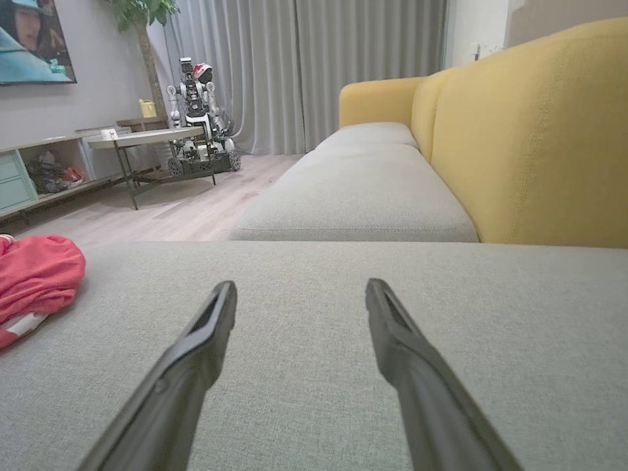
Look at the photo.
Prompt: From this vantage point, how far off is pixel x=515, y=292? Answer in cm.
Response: About 35.2 cm from the camera.

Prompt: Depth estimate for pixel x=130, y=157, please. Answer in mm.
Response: The camera is 3020 mm from pixel x=130, y=157.

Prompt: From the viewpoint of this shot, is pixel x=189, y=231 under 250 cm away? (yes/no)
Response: Yes

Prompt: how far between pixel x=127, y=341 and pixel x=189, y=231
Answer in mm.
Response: Best guess: 1477 mm.

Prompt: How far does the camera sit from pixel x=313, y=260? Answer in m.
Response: Close to 0.456 m.

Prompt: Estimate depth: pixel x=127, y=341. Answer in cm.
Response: It's about 31.3 cm away.

